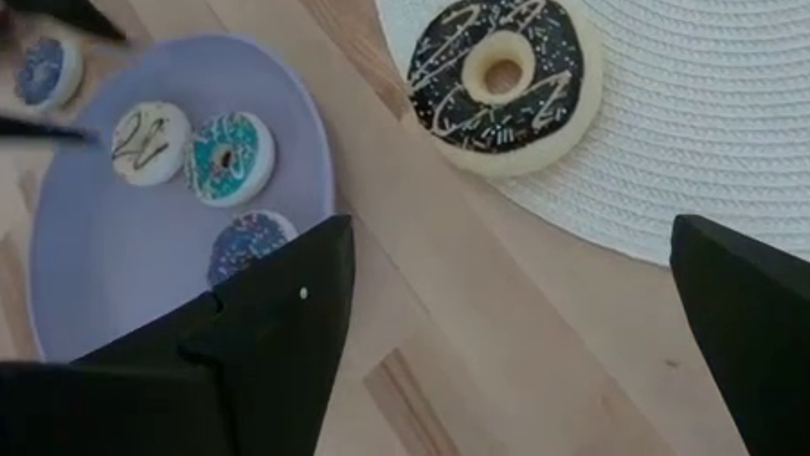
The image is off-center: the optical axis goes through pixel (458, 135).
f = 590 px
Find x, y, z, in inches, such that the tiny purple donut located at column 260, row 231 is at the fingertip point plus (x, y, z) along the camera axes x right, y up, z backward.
[-4.1, -0.9, -6.5]
